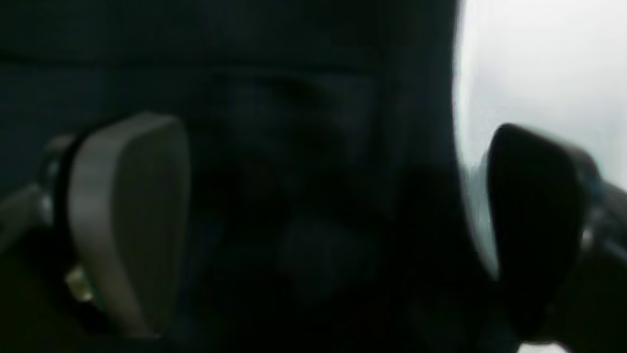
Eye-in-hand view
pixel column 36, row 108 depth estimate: 15.2 centimeters
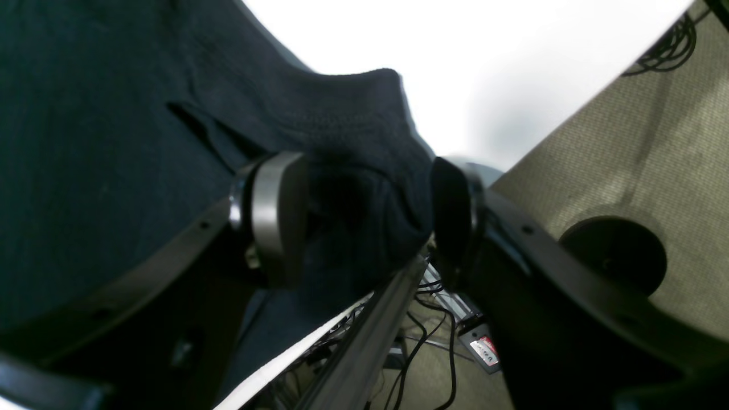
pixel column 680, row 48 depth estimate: 63.1 centimeters
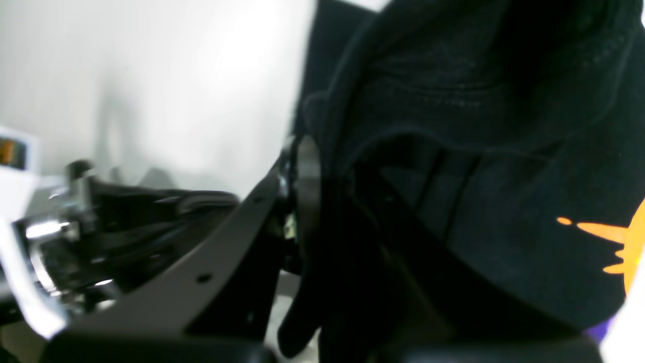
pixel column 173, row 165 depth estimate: 23.6 centimeters
